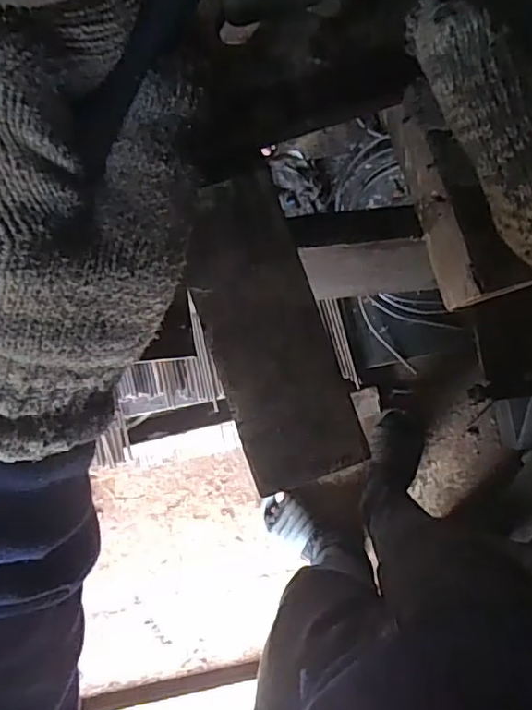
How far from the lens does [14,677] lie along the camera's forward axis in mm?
223

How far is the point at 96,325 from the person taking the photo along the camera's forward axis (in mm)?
176

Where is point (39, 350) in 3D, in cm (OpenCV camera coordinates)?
(-6.8, -0.1, 17.2)

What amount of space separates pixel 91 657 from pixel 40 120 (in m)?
1.30

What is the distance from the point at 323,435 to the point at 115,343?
94 millimetres

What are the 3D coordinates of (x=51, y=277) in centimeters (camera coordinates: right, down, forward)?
(-6.0, -2.2, 16.0)

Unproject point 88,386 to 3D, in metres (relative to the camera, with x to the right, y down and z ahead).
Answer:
(-0.060, 0.011, 0.195)

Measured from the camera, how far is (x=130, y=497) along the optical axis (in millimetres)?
1227

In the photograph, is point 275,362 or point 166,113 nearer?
point 166,113

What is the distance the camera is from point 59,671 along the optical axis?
23.8cm

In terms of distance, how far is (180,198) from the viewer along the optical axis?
173 mm

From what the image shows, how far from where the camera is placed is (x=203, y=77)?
0.22 m

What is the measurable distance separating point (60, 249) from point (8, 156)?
0.089 feet

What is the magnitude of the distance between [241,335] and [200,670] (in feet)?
3.93

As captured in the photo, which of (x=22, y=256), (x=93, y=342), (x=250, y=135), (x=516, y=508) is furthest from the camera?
(x=516, y=508)

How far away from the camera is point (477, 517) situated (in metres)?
1.19

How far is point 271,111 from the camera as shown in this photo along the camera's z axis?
0.23 meters

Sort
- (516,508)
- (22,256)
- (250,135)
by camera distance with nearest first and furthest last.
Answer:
(22,256) < (250,135) < (516,508)

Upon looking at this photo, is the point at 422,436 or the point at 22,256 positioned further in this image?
the point at 422,436

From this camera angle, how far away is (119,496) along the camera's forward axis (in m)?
1.22

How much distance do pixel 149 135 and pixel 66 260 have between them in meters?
0.04

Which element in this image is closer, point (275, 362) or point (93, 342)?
point (93, 342)

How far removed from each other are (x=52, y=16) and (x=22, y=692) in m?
0.24
